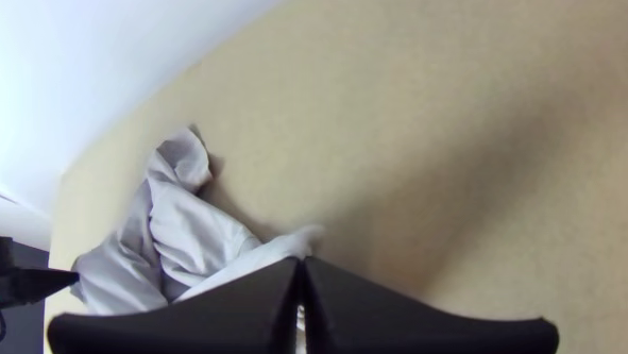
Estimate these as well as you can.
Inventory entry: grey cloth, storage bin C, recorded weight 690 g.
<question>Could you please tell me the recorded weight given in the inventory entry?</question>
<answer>The recorded weight is 690 g.</answer>
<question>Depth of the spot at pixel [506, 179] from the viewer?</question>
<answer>Approximately 24.4 cm</answer>
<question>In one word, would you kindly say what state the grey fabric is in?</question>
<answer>Crumpled</answer>
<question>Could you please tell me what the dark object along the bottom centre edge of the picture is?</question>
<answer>A black gripper</answer>
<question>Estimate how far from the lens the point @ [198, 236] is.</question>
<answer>Approximately 38.2 cm</answer>
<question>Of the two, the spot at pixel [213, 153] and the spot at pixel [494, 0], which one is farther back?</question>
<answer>The spot at pixel [213, 153]</answer>
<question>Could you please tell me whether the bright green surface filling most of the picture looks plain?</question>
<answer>It's plain, but beige, not green.</answer>
